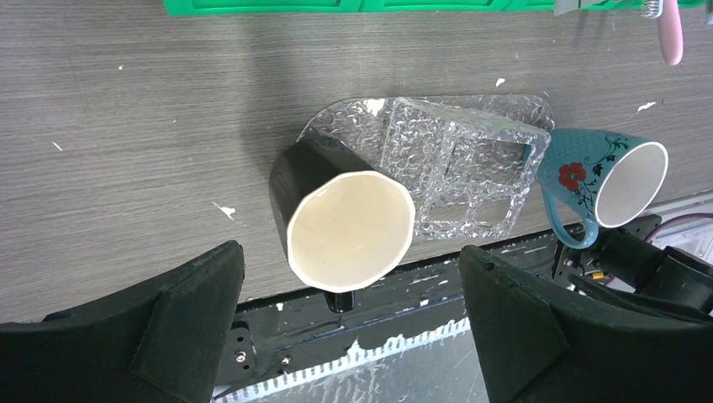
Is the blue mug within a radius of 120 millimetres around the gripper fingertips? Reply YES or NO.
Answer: NO.
